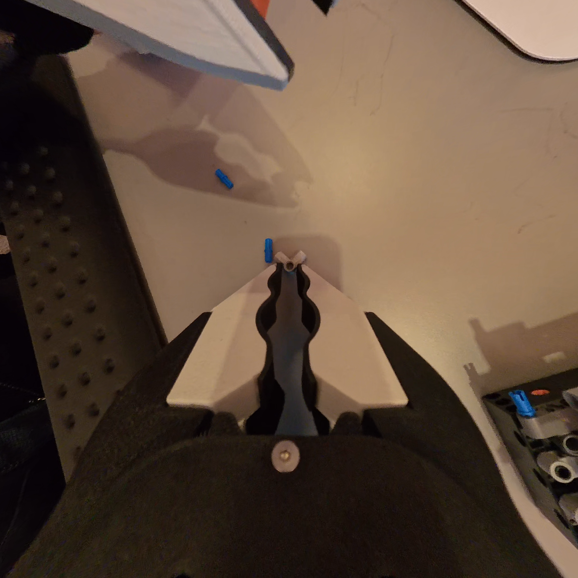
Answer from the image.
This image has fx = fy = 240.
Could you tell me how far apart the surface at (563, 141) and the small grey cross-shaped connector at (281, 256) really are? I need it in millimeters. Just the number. 165
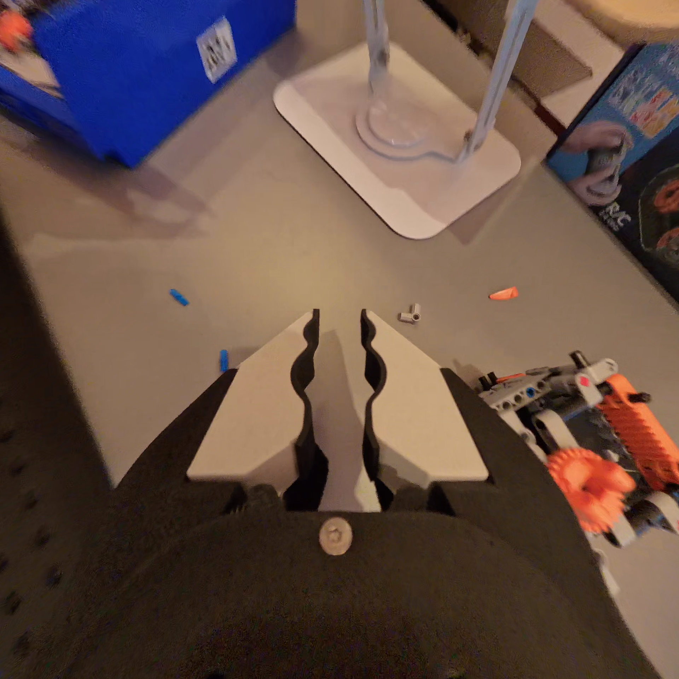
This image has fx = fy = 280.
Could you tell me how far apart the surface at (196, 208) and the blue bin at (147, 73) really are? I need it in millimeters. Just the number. 98
